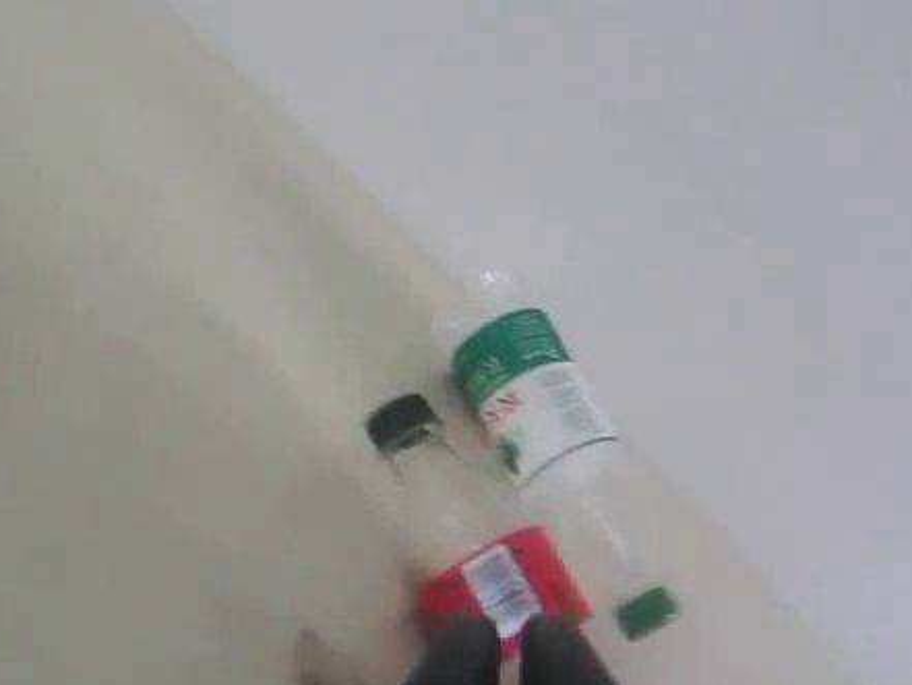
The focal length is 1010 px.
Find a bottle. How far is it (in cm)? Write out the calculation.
Position in the image: (555, 439)
Edge pixels: (516, 484), (613, 428)
Size in the image = √((613 − 516)² + (484 − 428)²) = 112 px
Real size ≈ 6.3 cm
Distance = focal length × real size ÷ size in the image = 1010 × 6.3 ÷ 112 = 56.8 cm
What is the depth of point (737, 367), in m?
0.70
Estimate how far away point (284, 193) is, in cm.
58.6
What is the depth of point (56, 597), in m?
0.31
